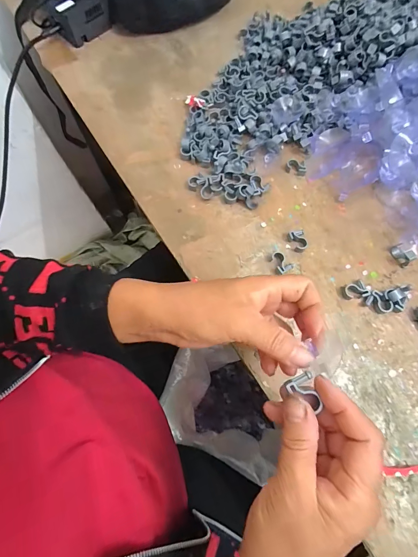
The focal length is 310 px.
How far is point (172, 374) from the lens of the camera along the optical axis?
0.465m

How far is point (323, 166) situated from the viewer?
0.375 meters

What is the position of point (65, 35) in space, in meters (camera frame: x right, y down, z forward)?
(-0.208, -0.354, 0.446)

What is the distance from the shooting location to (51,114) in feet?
2.327

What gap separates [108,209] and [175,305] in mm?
1013

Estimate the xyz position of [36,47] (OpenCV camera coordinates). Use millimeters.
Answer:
(-253, -338, 451)

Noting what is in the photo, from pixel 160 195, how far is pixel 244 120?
0.465ft

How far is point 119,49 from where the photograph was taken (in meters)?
0.456

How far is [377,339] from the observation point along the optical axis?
314mm

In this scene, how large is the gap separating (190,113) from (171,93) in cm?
5.3

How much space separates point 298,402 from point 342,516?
61 millimetres

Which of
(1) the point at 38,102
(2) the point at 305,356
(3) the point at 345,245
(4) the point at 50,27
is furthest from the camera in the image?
(1) the point at 38,102

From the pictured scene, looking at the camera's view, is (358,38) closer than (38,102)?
Yes

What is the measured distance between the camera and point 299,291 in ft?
0.779

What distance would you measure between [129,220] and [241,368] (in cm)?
59.0

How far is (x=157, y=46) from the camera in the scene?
0.458 m

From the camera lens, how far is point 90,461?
9.96 inches

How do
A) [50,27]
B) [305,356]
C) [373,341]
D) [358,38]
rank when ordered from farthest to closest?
[50,27], [358,38], [373,341], [305,356]

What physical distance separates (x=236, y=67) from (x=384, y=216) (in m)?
0.288

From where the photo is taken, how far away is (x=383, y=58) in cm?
38.4

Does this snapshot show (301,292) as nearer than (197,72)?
Yes

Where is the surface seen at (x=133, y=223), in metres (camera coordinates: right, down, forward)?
(-0.247, -0.179, 0.997)

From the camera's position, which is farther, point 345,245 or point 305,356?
point 345,245
